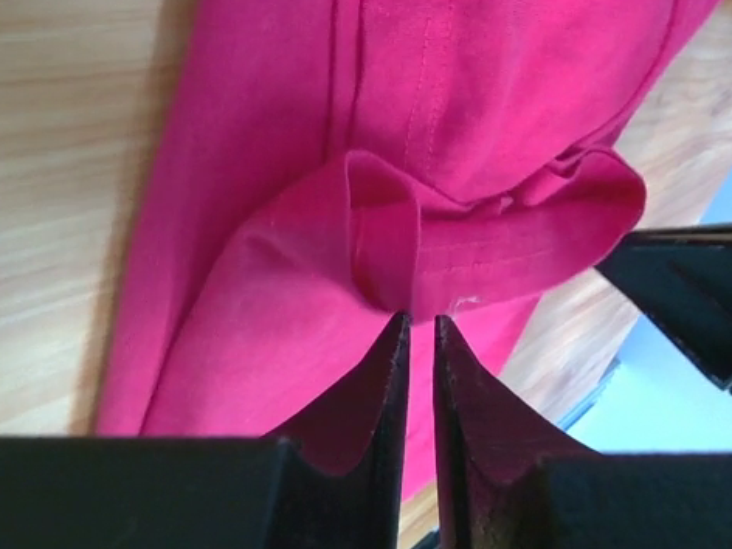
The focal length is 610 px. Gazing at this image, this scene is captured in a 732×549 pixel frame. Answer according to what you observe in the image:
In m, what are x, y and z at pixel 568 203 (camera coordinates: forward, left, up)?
(0.243, -0.084, 0.029)

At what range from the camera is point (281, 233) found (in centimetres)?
14.5

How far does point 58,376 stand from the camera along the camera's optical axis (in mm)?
153

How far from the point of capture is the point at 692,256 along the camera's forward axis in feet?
0.79

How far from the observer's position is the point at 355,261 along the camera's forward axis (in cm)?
16.3

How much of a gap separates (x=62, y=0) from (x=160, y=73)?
2.2 cm

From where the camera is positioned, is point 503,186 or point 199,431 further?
point 503,186

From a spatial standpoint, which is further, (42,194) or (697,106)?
(697,106)

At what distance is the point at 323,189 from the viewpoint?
0.14 m

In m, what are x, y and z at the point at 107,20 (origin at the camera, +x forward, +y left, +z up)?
(0.108, 0.045, 0.045)

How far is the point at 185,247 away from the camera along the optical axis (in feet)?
0.48

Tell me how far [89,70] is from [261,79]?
0.03 metres

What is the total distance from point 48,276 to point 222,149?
0.04 meters

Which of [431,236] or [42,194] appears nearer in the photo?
[42,194]

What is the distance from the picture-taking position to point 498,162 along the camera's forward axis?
0.629 ft

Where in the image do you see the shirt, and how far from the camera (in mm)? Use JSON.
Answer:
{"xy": [507, 10], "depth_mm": 147}

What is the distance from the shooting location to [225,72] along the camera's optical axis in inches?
4.90

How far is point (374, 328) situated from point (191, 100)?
0.342 feet
